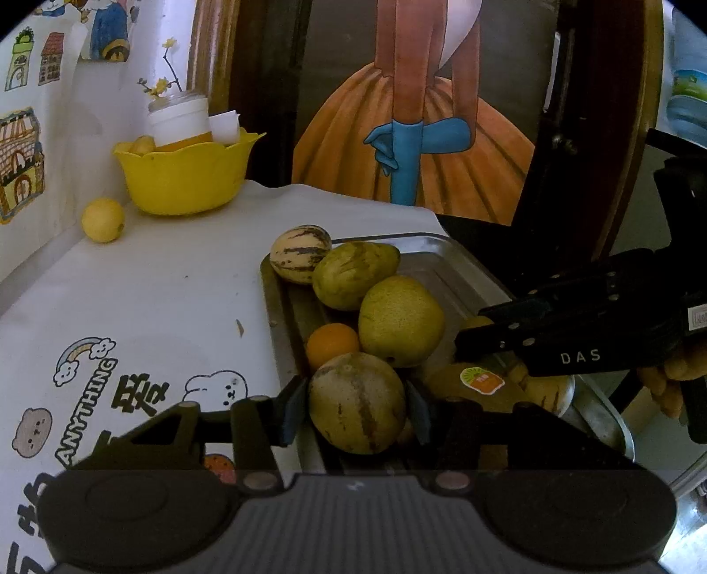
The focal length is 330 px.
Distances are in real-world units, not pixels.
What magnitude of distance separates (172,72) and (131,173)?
19.9cm

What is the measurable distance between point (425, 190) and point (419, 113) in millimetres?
192

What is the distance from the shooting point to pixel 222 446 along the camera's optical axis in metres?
0.149

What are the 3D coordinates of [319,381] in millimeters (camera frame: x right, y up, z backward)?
(-16, -33, -144)

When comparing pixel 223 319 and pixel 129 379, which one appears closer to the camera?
pixel 129 379

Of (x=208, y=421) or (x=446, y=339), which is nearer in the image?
(x=208, y=421)

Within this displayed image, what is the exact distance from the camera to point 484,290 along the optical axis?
11.36 inches

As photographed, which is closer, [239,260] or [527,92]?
[239,260]

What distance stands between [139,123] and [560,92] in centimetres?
94.6

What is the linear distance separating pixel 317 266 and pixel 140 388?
0.153 metres

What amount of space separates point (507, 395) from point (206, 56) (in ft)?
1.912

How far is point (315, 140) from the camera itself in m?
0.674

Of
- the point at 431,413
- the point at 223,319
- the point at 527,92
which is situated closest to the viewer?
the point at 431,413

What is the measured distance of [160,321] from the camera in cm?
21.8

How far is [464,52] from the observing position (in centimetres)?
55.2

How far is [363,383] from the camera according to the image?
0.451 ft

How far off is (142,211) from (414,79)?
0.612 meters

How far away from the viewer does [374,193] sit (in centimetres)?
76.1

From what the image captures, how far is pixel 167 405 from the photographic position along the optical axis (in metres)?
0.162

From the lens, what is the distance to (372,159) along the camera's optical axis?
0.708 meters

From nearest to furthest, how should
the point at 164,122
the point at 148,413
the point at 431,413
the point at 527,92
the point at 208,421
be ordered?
the point at 208,421 → the point at 431,413 → the point at 148,413 → the point at 164,122 → the point at 527,92

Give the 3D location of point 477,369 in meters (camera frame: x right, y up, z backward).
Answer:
(0.060, -0.031, -0.153)

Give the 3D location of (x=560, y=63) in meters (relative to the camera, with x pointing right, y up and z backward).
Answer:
(0.531, 0.633, -0.545)
